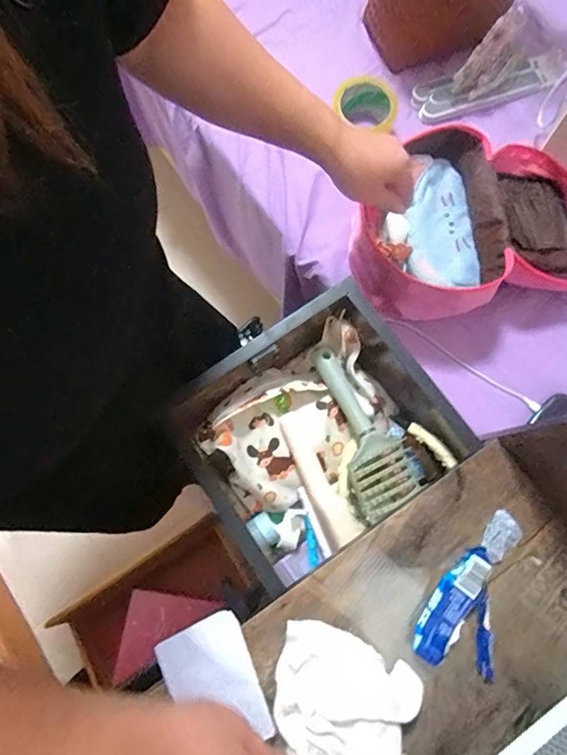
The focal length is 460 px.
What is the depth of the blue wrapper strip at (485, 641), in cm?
38.7
